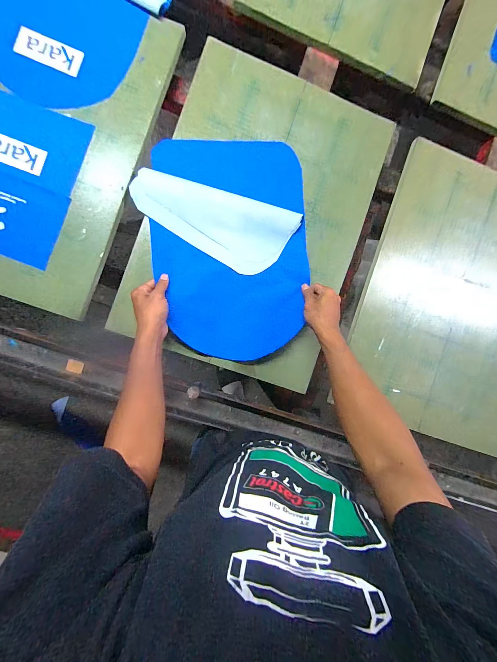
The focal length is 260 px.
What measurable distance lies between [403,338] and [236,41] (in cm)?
77.0

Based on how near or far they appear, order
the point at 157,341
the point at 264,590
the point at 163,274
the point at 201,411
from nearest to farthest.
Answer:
the point at 264,590 → the point at 157,341 → the point at 163,274 → the point at 201,411

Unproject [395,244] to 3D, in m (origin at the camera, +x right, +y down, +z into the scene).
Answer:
(0.339, -0.199, 0.609)

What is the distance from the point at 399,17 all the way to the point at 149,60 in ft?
1.884

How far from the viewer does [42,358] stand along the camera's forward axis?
539mm

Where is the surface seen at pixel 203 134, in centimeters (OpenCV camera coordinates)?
(-9.5, -41.4, 55.7)

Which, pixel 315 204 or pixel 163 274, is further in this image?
pixel 315 204

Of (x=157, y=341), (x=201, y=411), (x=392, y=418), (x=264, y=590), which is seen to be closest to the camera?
(x=264, y=590)

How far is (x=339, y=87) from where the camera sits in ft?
2.032

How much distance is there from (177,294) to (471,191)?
708mm

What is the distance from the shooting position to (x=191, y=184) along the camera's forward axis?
1.803 feet

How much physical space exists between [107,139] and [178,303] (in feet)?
1.174

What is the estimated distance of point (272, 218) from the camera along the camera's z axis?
0.568 meters

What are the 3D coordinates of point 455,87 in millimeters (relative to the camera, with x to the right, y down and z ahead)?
(485, -571, 619)

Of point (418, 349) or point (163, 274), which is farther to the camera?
point (418, 349)

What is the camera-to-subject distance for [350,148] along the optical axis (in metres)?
0.590

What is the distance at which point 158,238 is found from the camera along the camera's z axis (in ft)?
1.753

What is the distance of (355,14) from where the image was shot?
599 mm

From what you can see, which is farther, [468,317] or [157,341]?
[468,317]

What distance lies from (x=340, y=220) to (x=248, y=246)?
8.38 inches

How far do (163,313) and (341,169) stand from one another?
0.499m

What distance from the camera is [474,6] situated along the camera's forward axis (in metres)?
0.615

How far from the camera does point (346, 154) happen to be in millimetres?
589
